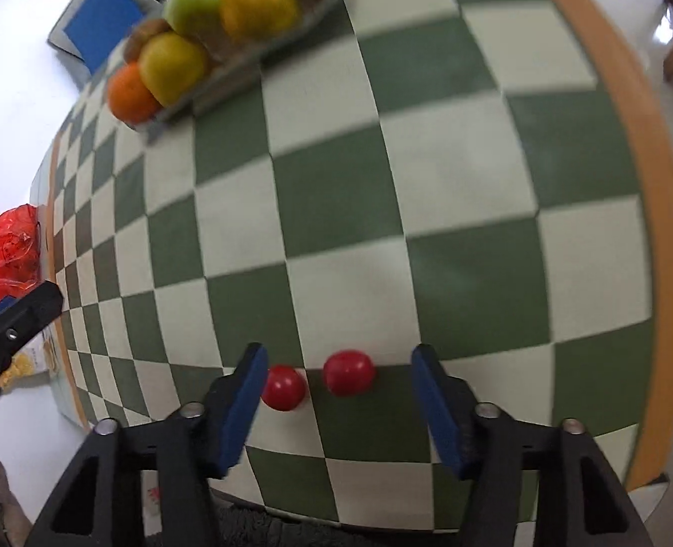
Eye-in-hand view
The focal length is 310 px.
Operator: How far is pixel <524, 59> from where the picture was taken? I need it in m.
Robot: about 0.13 m
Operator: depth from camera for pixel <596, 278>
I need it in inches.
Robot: about 5 in
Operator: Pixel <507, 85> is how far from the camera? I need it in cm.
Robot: about 14 cm
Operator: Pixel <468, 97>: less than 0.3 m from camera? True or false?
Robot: true
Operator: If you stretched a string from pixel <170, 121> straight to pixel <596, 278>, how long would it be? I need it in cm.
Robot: about 37 cm
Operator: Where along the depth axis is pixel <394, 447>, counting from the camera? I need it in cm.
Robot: about 18 cm
